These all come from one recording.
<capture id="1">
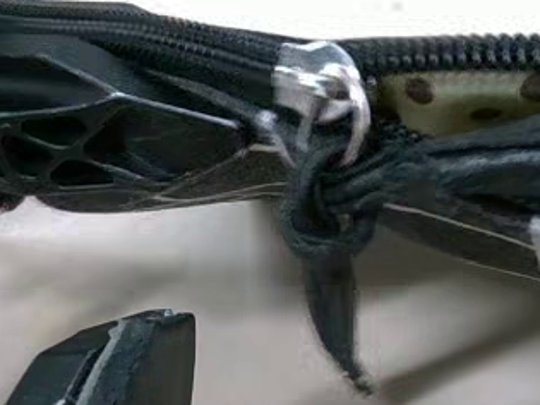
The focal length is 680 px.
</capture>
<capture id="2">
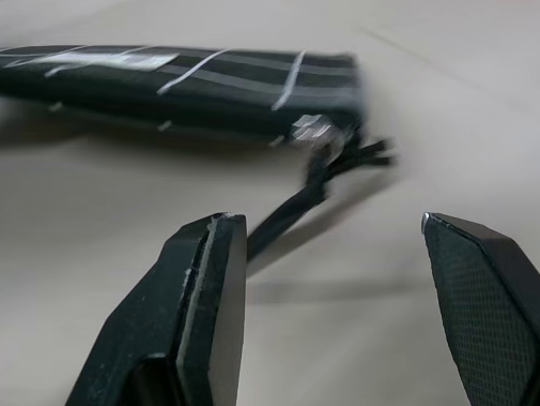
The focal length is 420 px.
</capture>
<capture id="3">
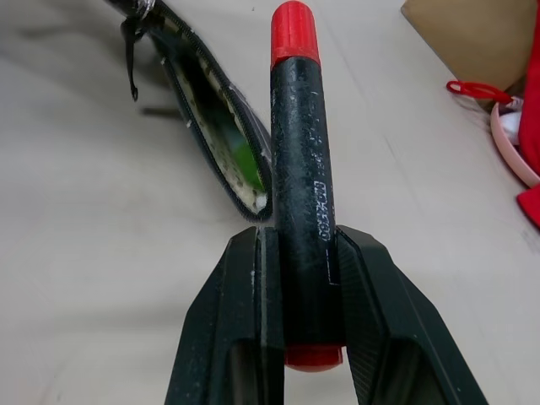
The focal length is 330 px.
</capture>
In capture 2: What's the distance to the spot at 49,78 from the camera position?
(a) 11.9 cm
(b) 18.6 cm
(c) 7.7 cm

b

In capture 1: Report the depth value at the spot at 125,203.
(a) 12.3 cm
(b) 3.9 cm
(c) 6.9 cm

a

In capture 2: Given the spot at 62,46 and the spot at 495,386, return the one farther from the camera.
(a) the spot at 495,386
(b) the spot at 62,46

b

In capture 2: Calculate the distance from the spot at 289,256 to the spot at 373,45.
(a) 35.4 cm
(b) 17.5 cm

b

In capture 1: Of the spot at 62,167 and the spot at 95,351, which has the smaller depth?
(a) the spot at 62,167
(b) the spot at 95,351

b

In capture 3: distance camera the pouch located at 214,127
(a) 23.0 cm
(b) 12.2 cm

a

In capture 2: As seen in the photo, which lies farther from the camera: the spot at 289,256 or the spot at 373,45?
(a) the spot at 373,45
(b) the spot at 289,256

a

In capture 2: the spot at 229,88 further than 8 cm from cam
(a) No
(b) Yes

b

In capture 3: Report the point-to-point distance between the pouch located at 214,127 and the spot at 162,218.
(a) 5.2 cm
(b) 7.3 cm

b

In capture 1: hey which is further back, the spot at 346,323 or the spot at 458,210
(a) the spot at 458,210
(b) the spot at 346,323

b

